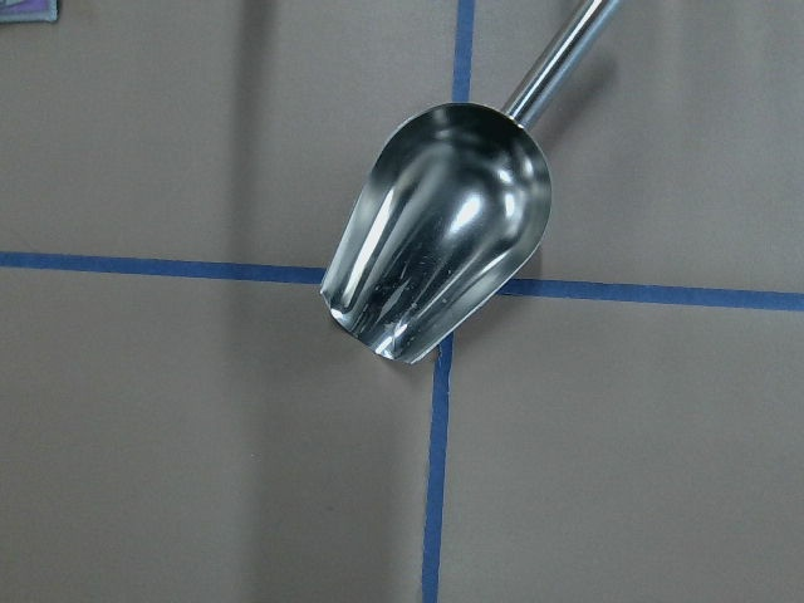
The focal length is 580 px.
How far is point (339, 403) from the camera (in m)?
0.349
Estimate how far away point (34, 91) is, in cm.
37.2
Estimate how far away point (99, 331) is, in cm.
36.4
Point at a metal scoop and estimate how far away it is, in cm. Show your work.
Pixel: (441, 253)
Edge pixels: (395, 132), (550, 200)
Apparent span = √((550 − 395)² + (200 − 132)²) = 169 px
True span ≈ 8.9 cm
Distance from the camera = focal length × true span / apparent span = 580 × 8.9 / 169 = 30.5 cm
